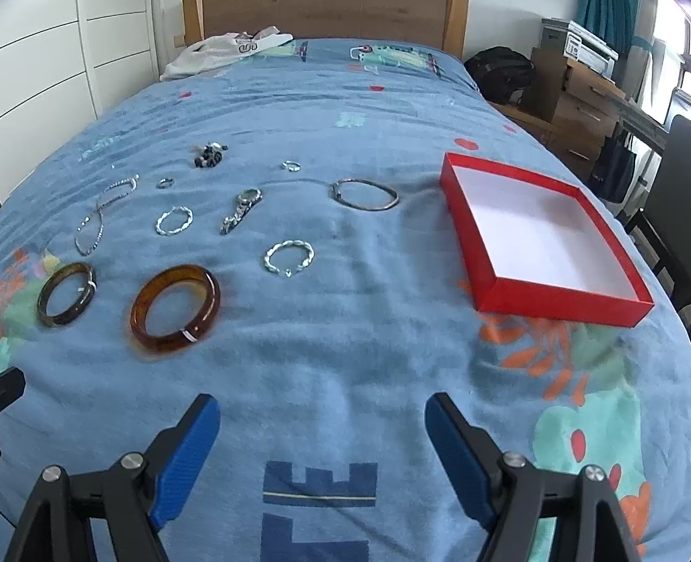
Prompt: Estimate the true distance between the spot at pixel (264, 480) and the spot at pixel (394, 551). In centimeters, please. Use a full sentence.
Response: A straight line from the spot at pixel (264, 480) to the spot at pixel (394, 551) would be 8.1 centimeters long.

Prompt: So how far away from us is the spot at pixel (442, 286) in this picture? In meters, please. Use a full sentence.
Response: In this image, the depth of the spot at pixel (442, 286) is roughly 0.231 meters.

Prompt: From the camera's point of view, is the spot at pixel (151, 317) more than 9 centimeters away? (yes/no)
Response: Yes

